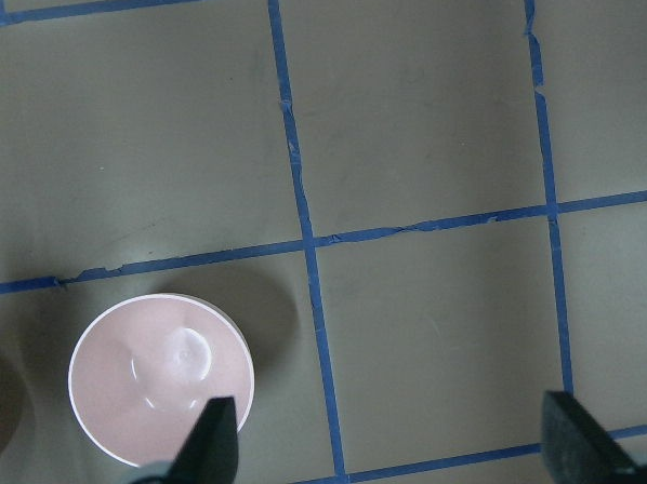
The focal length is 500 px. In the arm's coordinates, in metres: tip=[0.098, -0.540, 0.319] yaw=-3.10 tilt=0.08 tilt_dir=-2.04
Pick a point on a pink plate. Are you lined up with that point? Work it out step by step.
Pink plate: at (162, 353)
Where the gripper would land: (349, 277)
Gap right in the picture ≈ -0.177 m
Gap up in the picture ≈ -0.068 m
Picture right, in the arm's axes = (cos(yaw), sin(yaw)) = (cos(-3.10), sin(-3.10)) = (-0.999, -0.042)
Picture up, in the arm's axes = (-sin(yaw), cos(yaw)) = (0.042, -0.999)
Move = gap right × picture right + gap up × picture up = -0.177 × (-0.999, -0.042) + (-0.068) × (0.042, -0.999) = (0.174, 0.075) m
Target = tip + move = (0.098, -0.540) + (0.174, 0.075) = (0.272, -0.465) m
Length of the move = √(0.174² + 0.075²) = 0.189 m
Lined up (within 0.02 m)? 0.189 ≥ 0.02, so no
